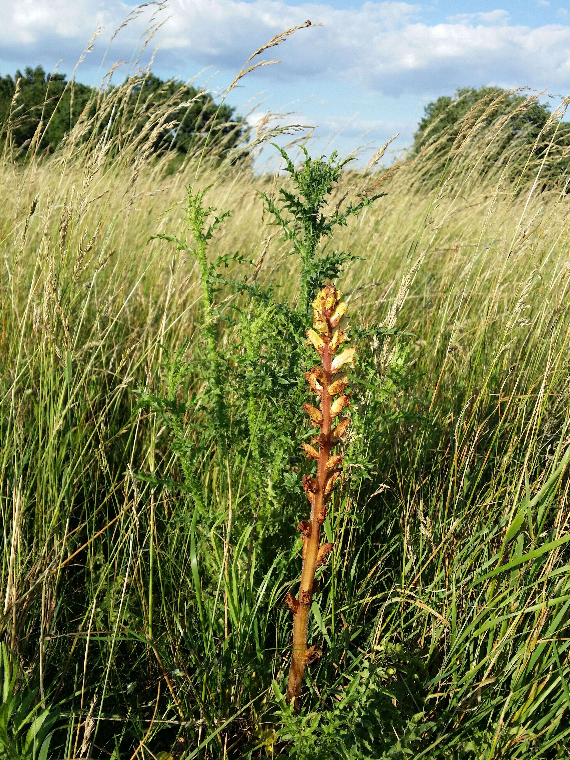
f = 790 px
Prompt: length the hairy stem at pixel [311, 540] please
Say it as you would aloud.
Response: forty-seven centimetres

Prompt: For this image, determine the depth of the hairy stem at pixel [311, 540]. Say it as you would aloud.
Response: ninety-nine centimetres

